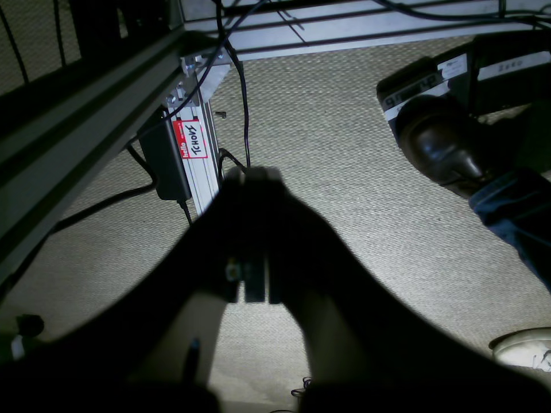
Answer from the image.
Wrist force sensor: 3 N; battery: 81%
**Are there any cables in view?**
Yes, there are cables in view.

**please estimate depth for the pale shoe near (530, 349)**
Estimated at 94.0 centimeters.

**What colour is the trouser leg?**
The trouser leg is blue.

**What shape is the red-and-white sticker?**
The sticker is rectangular.

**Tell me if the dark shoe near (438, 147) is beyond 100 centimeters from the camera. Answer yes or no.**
No.

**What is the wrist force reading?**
The wrist force reading is 3 N.

